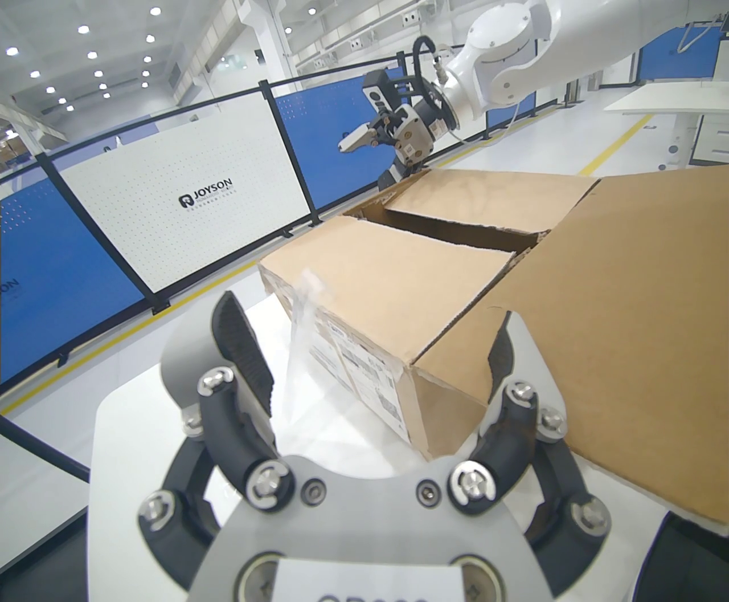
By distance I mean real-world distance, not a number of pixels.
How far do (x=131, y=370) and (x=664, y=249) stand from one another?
2.11 metres

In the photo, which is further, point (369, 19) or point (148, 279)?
point (369, 19)

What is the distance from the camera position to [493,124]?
3762 mm

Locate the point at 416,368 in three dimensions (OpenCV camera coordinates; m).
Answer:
(0.022, 0.034, 0.137)

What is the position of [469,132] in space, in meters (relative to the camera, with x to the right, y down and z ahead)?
(1.282, -2.237, 3.534)

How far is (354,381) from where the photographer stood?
0.26 m

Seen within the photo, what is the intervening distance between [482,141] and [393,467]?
171.80 inches

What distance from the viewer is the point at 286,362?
401mm

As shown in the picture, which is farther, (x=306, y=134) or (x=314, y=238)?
(x=306, y=134)

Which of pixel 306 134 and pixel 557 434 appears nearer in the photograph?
pixel 557 434

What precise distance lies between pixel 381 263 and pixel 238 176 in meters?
2.37

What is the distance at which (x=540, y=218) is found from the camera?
21.4 cm

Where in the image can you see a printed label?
(356,365)

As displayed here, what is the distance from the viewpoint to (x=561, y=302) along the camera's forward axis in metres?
0.14

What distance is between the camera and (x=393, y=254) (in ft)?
0.73

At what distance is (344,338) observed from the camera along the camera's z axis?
0.657 ft

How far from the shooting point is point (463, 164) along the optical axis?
3.02 metres

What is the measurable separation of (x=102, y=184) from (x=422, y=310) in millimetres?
2417
